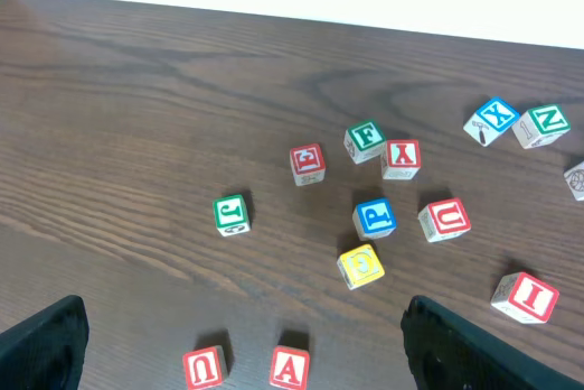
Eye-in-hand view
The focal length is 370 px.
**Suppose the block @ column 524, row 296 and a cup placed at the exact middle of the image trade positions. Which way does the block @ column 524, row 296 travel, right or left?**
Left.

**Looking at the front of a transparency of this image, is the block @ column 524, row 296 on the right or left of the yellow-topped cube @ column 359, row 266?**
Right.

